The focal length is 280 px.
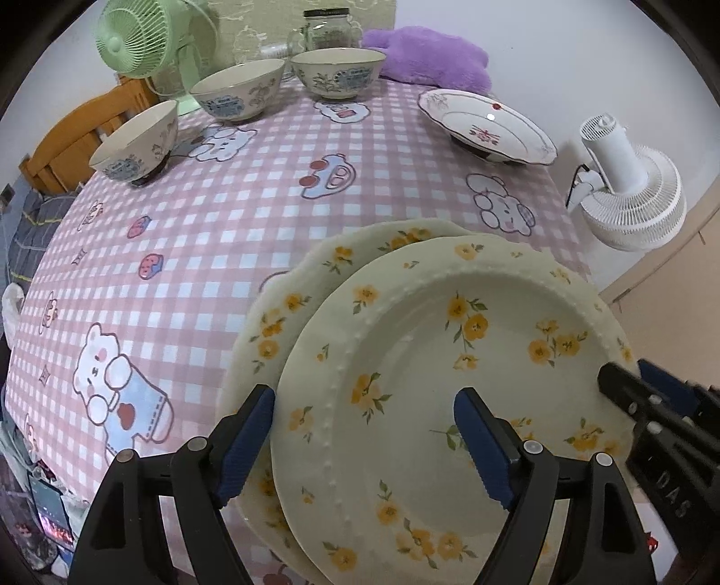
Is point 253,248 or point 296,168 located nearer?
point 253,248

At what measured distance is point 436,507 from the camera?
10.1 centimetres

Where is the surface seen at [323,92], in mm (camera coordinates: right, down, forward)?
(-50, -280, 264)

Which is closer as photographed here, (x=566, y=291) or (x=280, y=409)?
(x=280, y=409)

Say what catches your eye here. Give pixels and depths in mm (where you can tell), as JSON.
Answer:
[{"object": "green fan", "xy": [144, 40]}, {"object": "top plate", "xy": [431, 360], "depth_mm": 129}, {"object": "pink checked tablecloth", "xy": [252, 211], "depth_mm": 202}, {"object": "purple plush", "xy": [428, 56]}, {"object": "wooden chair", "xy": [81, 131]}, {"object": "glass jar", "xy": [326, 29]}]

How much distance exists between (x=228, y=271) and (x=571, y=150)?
2.521 feet

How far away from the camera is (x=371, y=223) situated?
0.198 meters

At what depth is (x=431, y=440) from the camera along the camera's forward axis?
11.7 centimetres

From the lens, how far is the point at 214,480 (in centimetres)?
5.9

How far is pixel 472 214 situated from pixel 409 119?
17.2 centimetres

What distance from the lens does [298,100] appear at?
29.5 centimetres

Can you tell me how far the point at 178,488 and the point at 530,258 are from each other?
179 millimetres

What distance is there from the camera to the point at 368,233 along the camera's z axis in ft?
0.498

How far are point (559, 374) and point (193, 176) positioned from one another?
0.355 m

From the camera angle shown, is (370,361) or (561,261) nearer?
(370,361)

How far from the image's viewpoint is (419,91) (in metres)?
0.319

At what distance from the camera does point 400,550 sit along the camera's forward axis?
0.083 metres

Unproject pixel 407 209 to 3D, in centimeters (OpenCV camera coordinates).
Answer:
(3.5, -8.3, 20.6)
